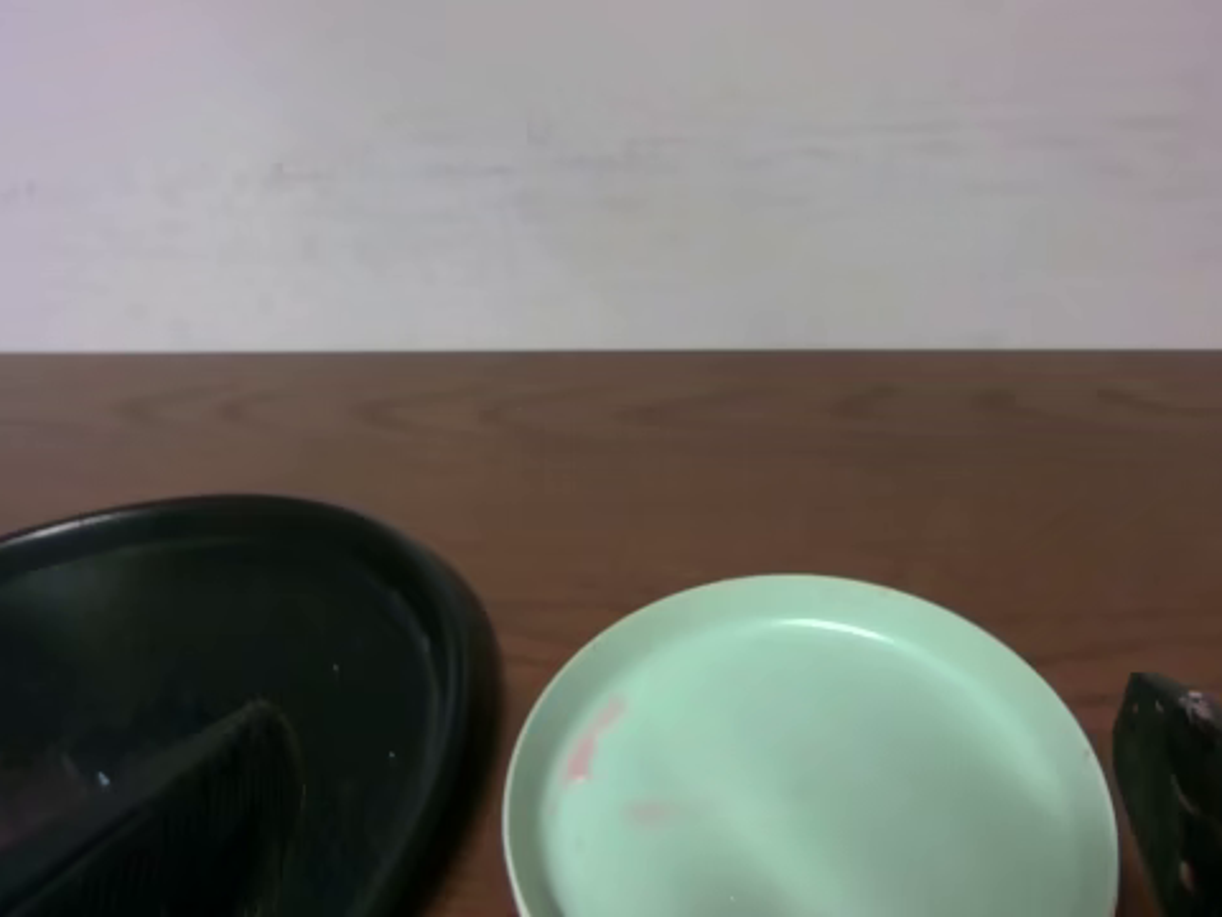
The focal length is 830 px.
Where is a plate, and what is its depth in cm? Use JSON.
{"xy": [800, 752], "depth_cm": 29.2}
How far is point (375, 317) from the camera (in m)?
0.665
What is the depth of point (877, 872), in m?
0.252
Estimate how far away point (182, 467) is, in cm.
52.1
